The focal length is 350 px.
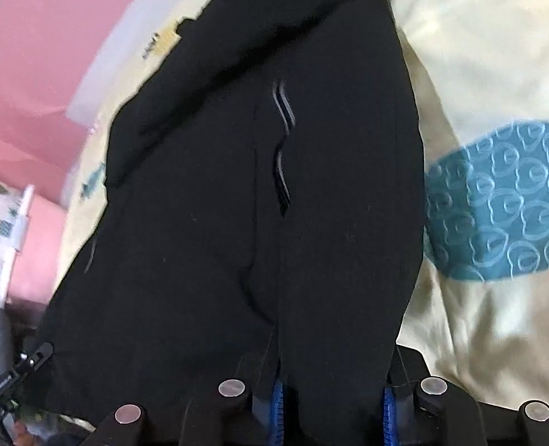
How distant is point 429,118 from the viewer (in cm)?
20.1

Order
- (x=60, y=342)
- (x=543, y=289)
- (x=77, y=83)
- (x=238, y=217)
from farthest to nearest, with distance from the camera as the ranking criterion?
(x=77, y=83) → (x=60, y=342) → (x=238, y=217) → (x=543, y=289)

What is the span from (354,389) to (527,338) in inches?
3.81

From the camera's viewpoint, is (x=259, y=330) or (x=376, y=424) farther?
(x=259, y=330)

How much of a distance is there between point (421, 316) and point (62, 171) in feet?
5.43

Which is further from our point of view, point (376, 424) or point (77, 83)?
point (77, 83)

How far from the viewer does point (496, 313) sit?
0.13 metres

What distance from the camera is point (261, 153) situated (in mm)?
239

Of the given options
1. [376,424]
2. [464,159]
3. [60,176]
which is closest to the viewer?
[376,424]

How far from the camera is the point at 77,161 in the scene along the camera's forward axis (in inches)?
52.82

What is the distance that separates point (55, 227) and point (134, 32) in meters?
0.65

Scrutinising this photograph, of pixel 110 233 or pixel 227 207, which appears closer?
pixel 227 207

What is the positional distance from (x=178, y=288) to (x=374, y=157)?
0.17 meters

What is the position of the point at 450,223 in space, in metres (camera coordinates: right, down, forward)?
(0.092, 0.000, 0.166)

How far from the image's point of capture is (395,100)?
177 mm

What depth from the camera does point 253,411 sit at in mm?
73

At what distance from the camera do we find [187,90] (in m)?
0.39

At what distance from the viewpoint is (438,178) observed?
0.18 m

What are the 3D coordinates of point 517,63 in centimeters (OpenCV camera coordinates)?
(14.9, -10.5, 16.2)

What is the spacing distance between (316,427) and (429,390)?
3.2cm

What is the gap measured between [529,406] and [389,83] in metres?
0.18

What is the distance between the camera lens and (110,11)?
2.571 ft

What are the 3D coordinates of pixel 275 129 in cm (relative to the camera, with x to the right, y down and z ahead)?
(0.0, -6.5, 23.6)
